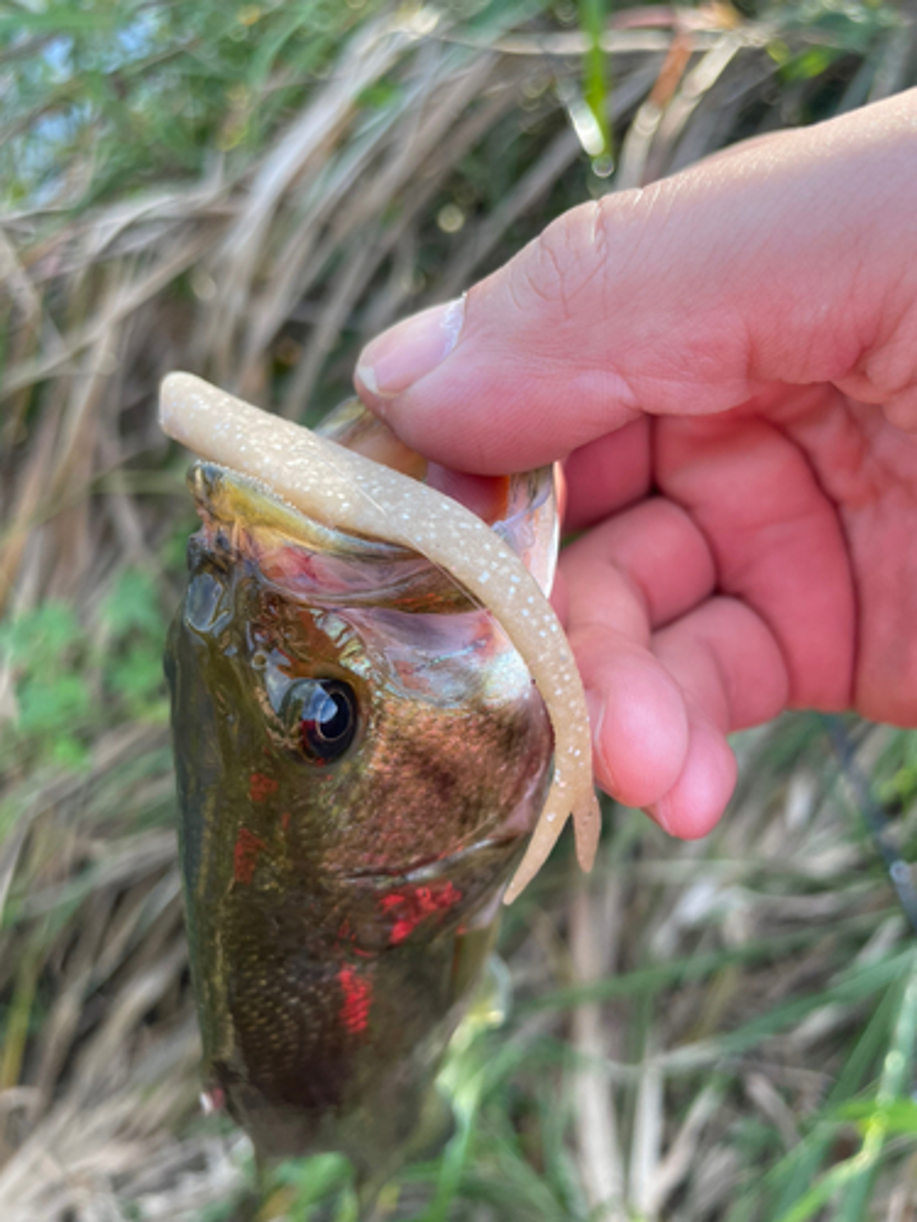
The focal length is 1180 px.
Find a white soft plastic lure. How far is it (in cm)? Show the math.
Position in the image: (429, 536)
Endpoints: (189, 375), (600, 819)
Size in the image = sqrt((600 - 189)^2 + (819 - 375)^2) = 605 px
Actual size ≈ 7.1 cm
Distance = focal length * actual size / size in the image = 1180 * 7.1 / 605 = 13.8 cm
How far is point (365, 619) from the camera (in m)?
0.149
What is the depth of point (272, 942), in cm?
17.2
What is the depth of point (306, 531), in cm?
13.9
